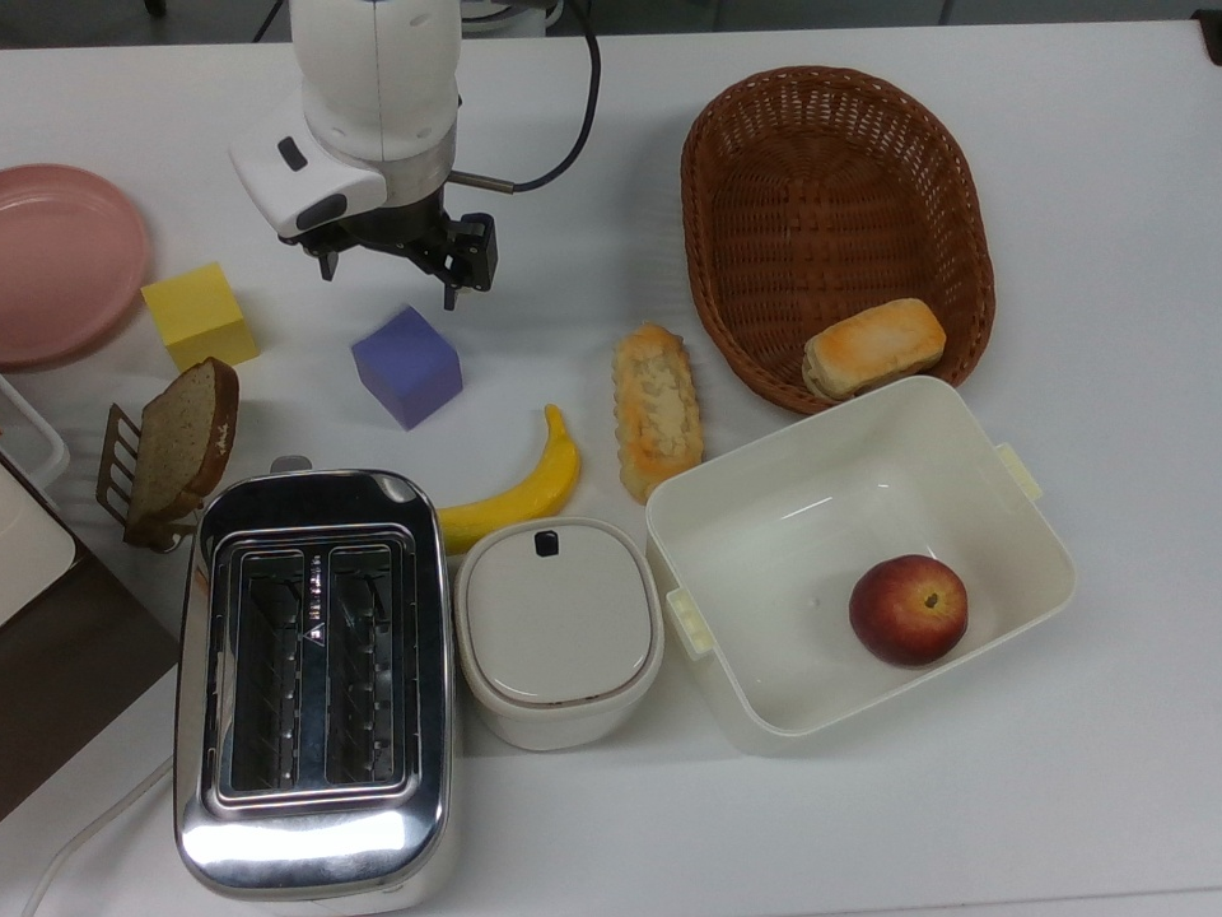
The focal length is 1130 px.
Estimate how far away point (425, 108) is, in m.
0.61
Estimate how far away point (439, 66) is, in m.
0.58
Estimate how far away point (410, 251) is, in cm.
75.7
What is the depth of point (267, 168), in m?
0.64
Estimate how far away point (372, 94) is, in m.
0.58
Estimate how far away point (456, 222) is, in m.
0.75
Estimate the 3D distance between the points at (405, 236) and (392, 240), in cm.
0.8
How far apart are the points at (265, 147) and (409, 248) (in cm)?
13.6
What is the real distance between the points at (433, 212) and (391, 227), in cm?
3.1
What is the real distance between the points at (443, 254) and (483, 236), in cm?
4.4
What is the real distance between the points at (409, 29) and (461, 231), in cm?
21.5
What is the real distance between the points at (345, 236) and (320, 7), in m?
0.23
